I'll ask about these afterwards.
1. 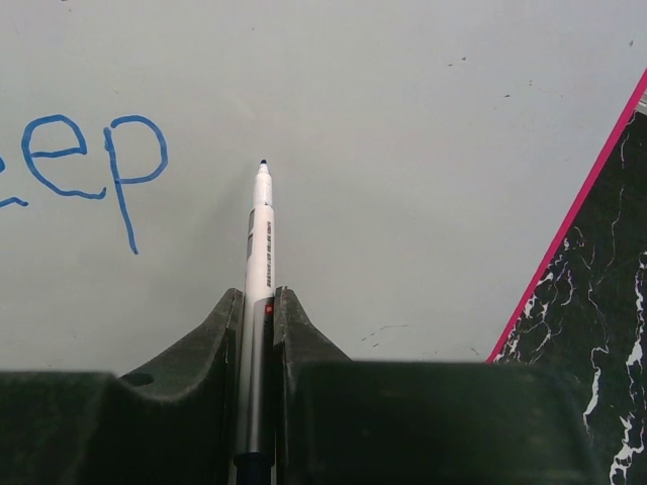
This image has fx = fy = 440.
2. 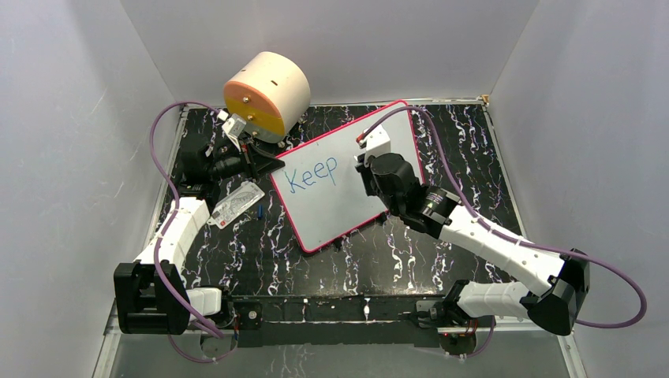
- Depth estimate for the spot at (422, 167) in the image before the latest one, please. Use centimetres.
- I'd estimate 24.2 cm.
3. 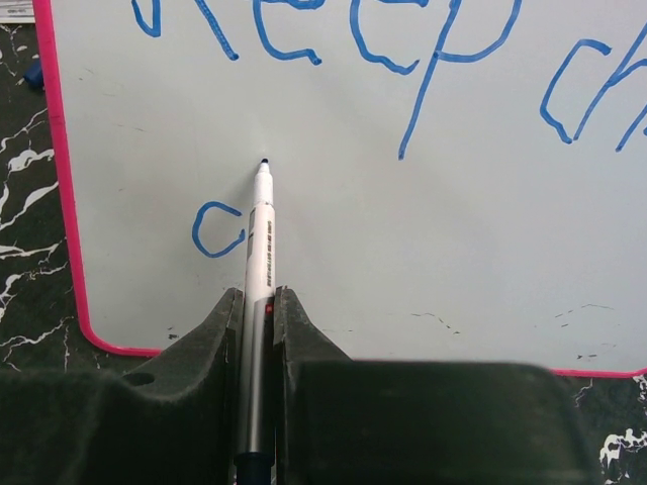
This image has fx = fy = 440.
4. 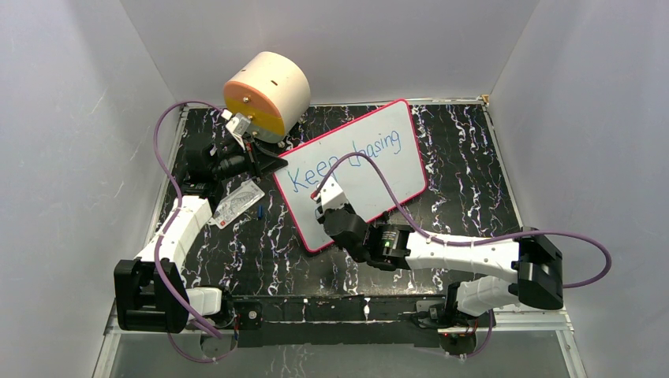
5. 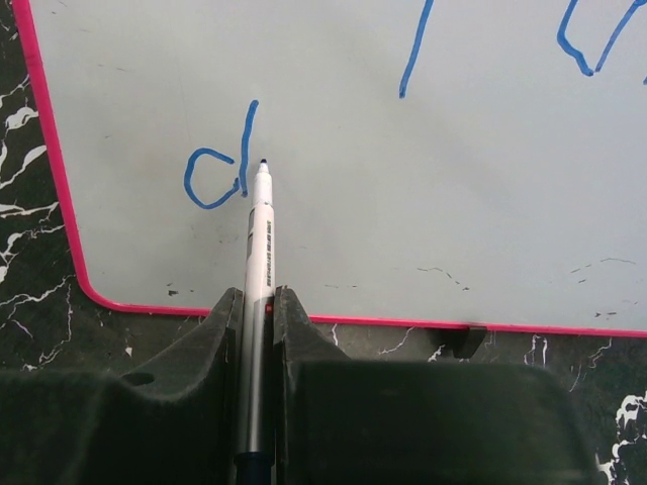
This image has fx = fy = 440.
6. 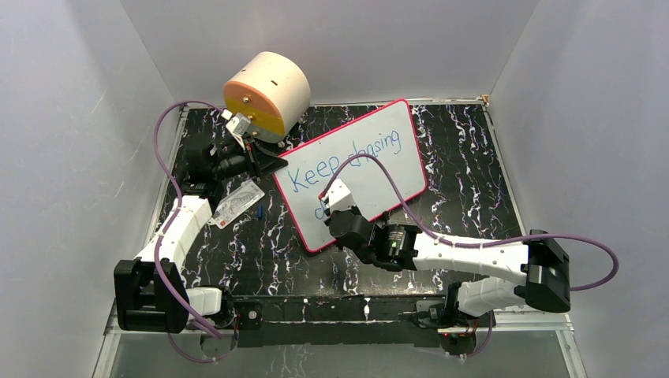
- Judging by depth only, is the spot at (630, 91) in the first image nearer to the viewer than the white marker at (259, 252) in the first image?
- no
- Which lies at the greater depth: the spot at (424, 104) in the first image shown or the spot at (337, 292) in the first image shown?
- I think the spot at (337, 292) in the first image shown.
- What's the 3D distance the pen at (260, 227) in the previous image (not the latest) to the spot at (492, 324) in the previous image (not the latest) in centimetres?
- That's roughly 21.7 cm.
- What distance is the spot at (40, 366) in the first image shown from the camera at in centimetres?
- The camera is 27.1 cm from the spot at (40, 366) in the first image shown.
